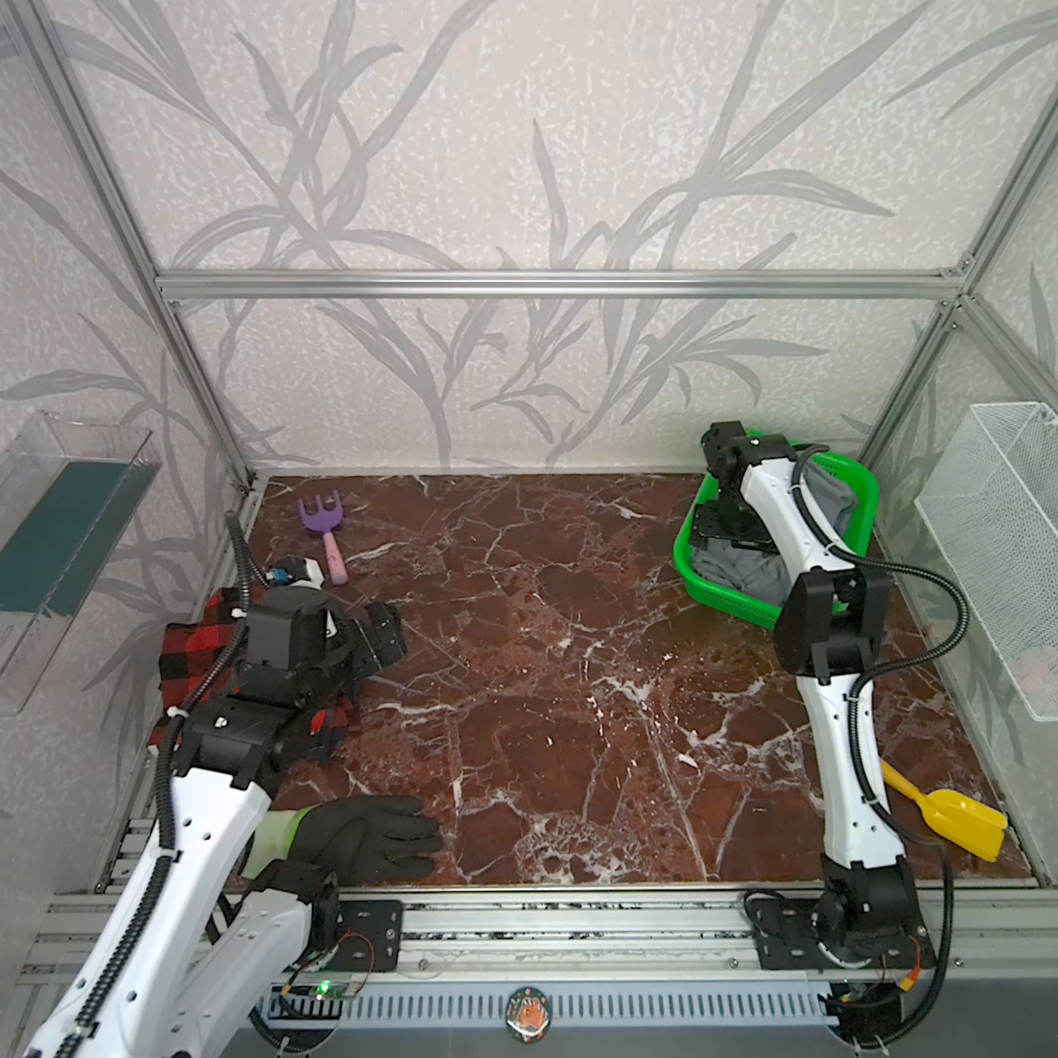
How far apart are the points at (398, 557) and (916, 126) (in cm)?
96.4
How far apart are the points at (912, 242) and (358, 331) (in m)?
0.851
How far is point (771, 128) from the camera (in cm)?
83.7
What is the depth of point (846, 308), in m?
1.034
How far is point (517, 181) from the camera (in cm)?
88.3
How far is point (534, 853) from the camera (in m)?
0.823
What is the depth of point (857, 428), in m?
1.218
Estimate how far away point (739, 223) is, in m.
0.933
